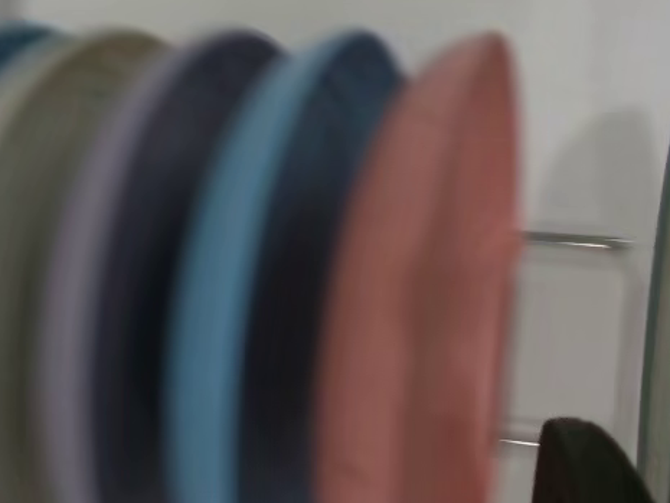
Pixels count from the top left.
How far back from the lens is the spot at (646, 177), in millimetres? Maybe 366 millimetres.
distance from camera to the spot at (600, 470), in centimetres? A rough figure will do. Its depth is about 11 centimetres.
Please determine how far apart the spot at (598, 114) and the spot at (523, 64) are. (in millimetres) It's about 37 millimetres.
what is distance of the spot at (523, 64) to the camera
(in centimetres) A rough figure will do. 38 centimetres, roughly.
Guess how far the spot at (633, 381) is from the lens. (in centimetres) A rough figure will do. About 37 centimetres from the camera.
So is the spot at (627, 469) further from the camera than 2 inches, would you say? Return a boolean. True
